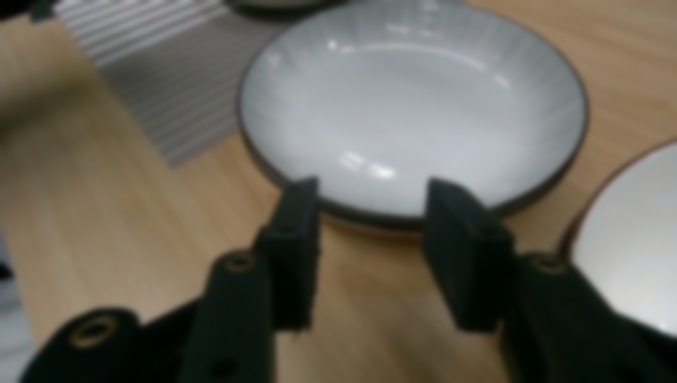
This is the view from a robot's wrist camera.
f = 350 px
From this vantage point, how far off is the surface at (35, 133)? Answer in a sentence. In this image, the depth of the surface at (35, 133) is roughly 24.0 centimetres.
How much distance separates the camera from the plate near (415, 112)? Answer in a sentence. The plate near (415, 112) is at a depth of 21.2 centimetres.
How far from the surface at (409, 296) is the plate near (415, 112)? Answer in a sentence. The actual distance between the plate near (415, 112) and the surface at (409, 296) is close to 11.2 centimetres.
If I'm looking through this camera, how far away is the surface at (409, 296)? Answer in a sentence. From the viewpoint of this photo, the surface at (409, 296) is 15.6 centimetres away.
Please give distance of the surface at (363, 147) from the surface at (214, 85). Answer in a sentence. The actual distance between the surface at (363, 147) and the surface at (214, 85) is close to 13.4 centimetres.
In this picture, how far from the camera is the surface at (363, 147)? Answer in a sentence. The surface at (363, 147) is at a depth of 19.9 centimetres.
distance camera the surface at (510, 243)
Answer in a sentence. The camera is separated from the surface at (510, 243) by 7.1 centimetres.
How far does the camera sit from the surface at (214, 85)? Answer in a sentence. Seen from the camera, the surface at (214, 85) lies at a depth of 25.9 centimetres.
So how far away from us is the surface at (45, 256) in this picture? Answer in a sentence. From where the picture was taken, the surface at (45, 256) is about 18.1 centimetres away.
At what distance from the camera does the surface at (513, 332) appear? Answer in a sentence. The estimated depth of the surface at (513, 332) from the camera is 6.9 centimetres.
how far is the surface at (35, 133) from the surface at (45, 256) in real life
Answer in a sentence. The distance of the surface at (45, 256) from the surface at (35, 133) is about 11.1 centimetres.
